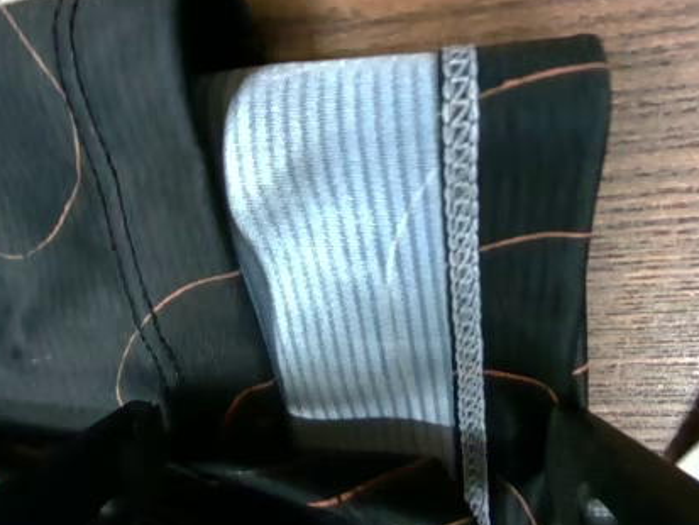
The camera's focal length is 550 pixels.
1. Work out how far the black fabric seen at (31, 303) is from the camera's viewpoint.
A: 10 cm
B: 5 cm
C: 19 cm
A
2. In the wrist camera, up or down from the end effector centerline, how far is the black fabric seen at (31, 303)? Round it.
up by 2 cm
3. How far must the arm move sideways so the gripper is aligned with the black fabric seen at (31, 303)?
A: right by 6 cm
B: left by 6 cm
B
